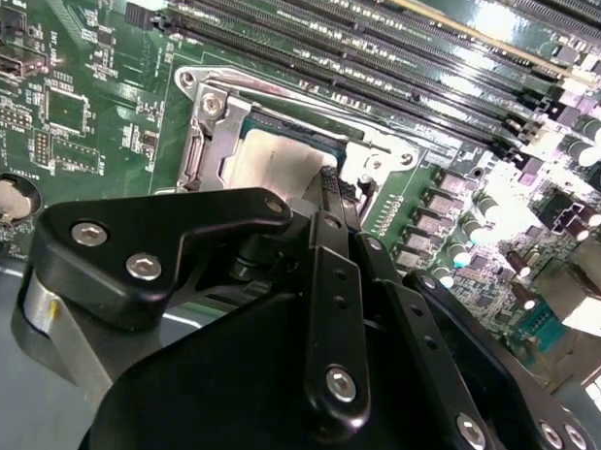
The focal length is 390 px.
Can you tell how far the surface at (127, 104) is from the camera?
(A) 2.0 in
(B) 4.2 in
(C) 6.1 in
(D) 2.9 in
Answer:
C
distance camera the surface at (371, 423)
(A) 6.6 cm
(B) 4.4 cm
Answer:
A
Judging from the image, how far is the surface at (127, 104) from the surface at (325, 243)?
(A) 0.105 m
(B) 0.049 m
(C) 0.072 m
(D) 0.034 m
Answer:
A
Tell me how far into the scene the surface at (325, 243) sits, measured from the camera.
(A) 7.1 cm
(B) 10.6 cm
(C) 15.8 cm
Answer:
B
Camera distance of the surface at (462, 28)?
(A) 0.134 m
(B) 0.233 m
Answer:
A
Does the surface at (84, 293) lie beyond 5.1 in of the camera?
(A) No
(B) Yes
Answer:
A
